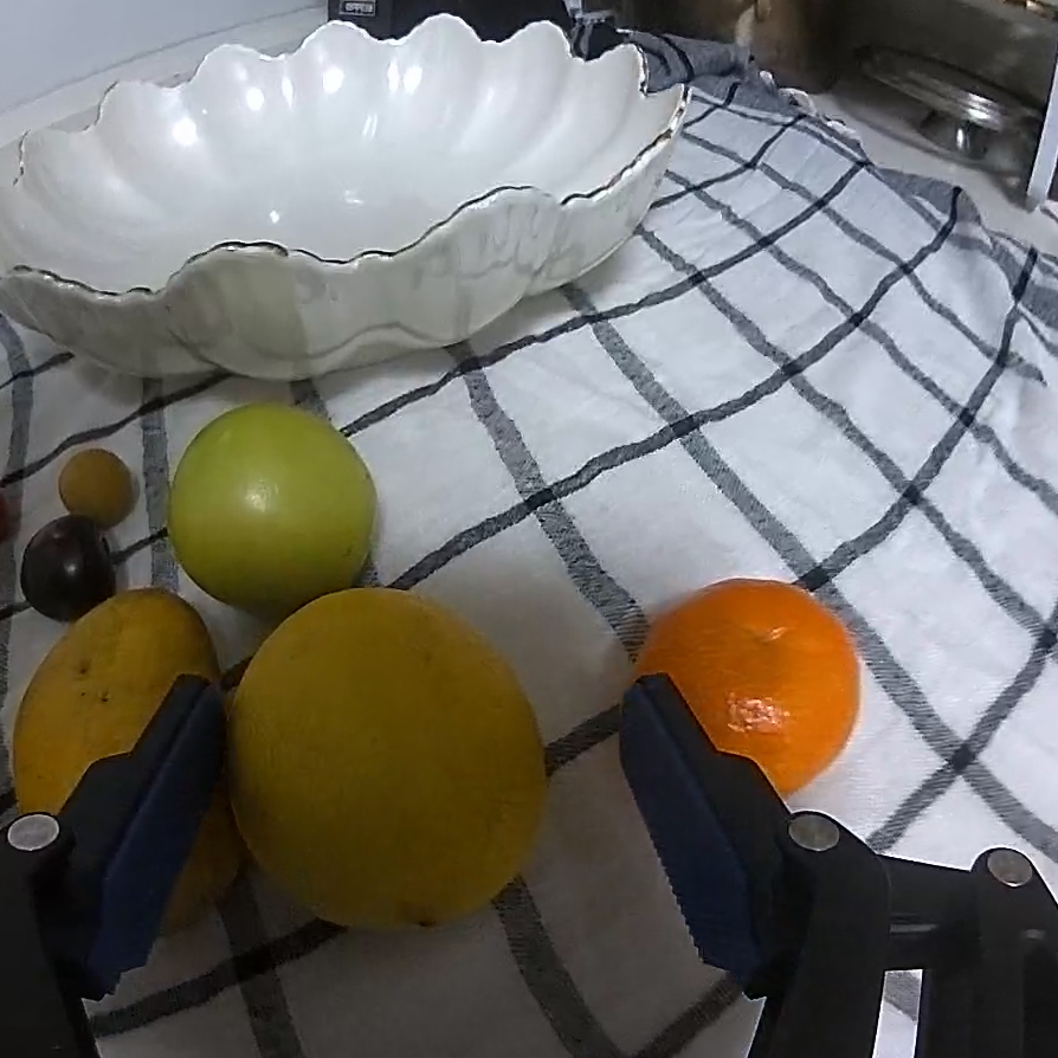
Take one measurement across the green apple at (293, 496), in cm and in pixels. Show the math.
Physical size ≈ 4.7 cm
Edge pixels: (174, 553), (364, 463)
Apparent size = √((364 − 174)² + (553 − 463)²) = 210 px
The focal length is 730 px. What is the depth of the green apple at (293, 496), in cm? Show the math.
Distance = focal length × physical size ÷ apparent size = 730 × 4.7 ÷ 210 = 16.3 cm
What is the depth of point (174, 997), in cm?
11.4
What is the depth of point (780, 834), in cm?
6.7
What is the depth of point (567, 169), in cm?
28.9
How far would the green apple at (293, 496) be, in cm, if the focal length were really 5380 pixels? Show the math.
Distance = focal length × physical size ÷ apparent size = 5380 × 4.7 ÷ 210 = 120.4 cm
